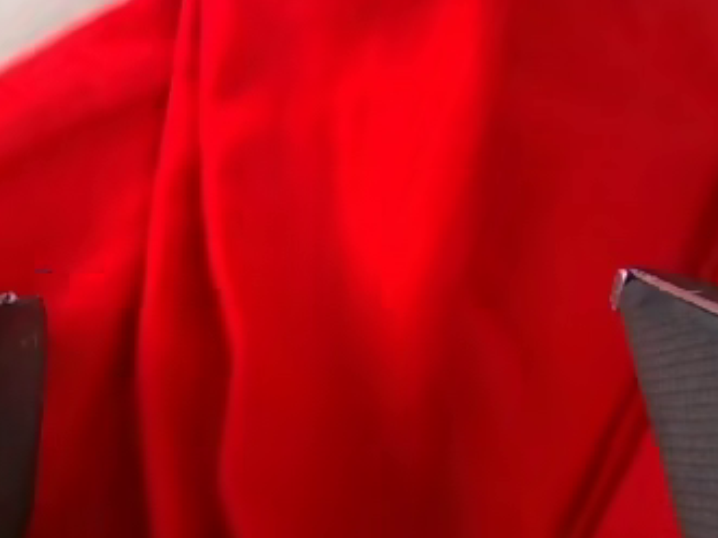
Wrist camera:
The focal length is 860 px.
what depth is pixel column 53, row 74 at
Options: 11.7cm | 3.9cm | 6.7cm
11.7cm
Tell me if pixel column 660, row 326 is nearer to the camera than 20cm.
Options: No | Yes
Yes
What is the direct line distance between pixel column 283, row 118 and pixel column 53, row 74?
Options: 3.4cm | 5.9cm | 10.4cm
3.4cm
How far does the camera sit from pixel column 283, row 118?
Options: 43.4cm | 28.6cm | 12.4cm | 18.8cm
12.4cm
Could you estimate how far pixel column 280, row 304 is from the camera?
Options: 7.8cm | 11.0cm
11.0cm
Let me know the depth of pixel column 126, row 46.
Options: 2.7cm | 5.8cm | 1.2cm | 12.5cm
12.5cm
